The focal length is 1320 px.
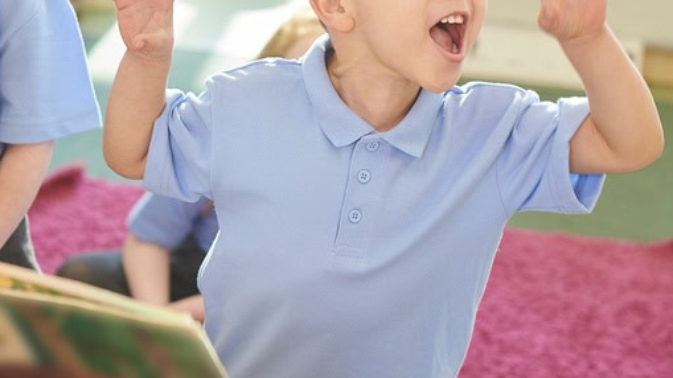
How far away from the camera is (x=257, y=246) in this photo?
1250 millimetres

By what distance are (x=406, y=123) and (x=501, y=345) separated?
117 cm

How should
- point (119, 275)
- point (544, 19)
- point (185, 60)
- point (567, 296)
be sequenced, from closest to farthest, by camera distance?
point (544, 19), point (119, 275), point (567, 296), point (185, 60)

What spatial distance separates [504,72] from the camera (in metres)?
3.47

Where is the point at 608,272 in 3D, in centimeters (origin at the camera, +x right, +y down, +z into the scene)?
(53, 16, 261)

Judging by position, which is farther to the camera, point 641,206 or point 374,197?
point 641,206

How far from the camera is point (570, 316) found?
2.46 meters

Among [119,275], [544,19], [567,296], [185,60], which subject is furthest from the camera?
[185,60]

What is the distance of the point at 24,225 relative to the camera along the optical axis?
1.64 m

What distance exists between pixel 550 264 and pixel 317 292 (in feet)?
4.74

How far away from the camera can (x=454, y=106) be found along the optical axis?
1278 mm

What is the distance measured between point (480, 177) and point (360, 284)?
6.0 inches

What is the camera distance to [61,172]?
2.74 m

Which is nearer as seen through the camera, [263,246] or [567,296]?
[263,246]

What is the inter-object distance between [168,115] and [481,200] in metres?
0.31

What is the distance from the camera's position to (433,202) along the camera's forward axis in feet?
4.09

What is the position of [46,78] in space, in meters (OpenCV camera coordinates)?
(-0.33, -0.13, 1.49)

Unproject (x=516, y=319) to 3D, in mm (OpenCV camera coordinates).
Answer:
(325, 236, 2428)

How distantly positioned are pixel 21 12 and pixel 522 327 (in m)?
1.26

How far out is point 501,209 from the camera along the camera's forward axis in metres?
1.27

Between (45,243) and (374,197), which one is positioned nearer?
(374,197)

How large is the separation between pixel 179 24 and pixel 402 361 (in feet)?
8.28

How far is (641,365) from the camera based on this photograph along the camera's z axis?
2317mm
